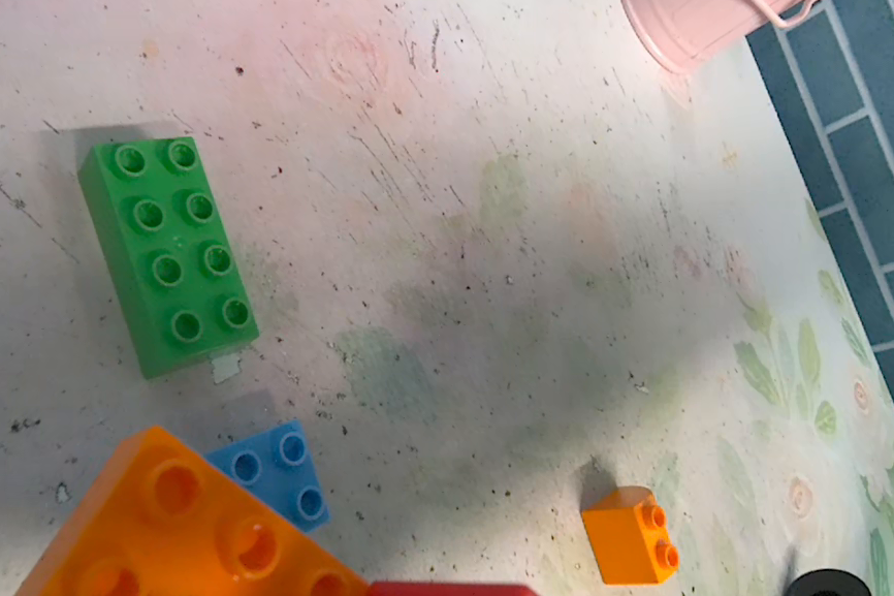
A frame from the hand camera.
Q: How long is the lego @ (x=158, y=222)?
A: 6.3 cm
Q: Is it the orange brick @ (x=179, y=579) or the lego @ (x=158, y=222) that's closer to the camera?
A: the orange brick
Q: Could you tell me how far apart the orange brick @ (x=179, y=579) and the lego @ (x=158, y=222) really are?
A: 12.4 cm
